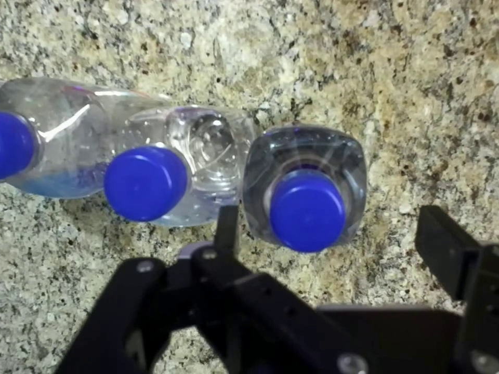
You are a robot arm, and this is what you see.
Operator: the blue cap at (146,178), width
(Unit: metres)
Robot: around 0.032 metres
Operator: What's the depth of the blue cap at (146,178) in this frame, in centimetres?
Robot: around 14.8 centimetres
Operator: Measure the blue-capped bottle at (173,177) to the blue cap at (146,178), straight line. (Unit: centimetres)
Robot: around 1.1 centimetres
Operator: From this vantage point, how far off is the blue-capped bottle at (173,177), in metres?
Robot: around 0.153 metres
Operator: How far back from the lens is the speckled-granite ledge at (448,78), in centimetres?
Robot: around 29.9 centimetres
